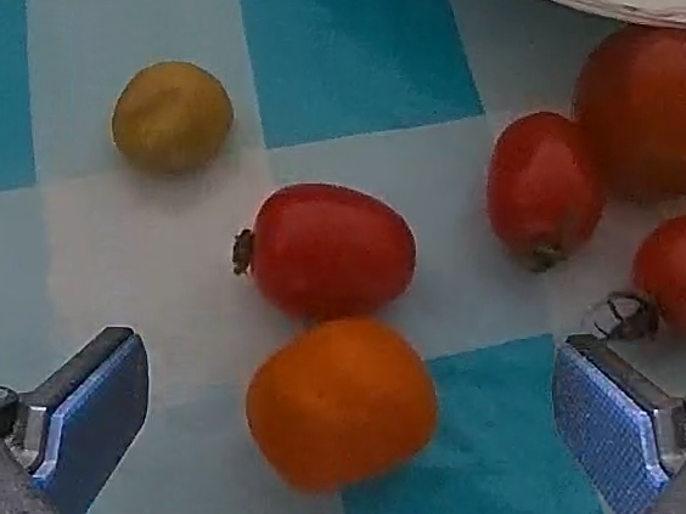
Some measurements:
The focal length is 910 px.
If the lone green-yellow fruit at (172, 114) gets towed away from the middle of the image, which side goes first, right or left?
Left.

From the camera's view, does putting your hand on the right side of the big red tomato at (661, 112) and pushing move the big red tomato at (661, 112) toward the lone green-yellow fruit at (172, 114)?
Yes.

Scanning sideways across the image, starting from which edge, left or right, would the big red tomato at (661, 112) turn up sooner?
Right.

